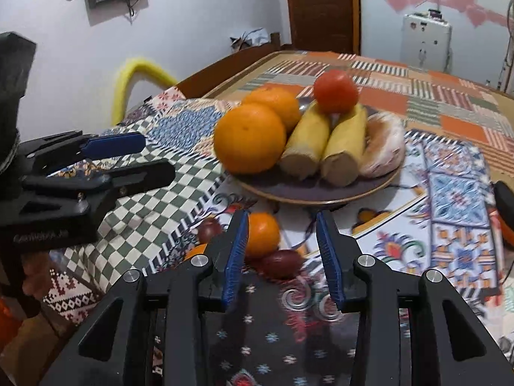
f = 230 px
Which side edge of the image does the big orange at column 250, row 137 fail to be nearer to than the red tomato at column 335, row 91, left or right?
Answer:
right
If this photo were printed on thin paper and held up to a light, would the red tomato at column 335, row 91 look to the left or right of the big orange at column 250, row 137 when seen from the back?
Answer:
left
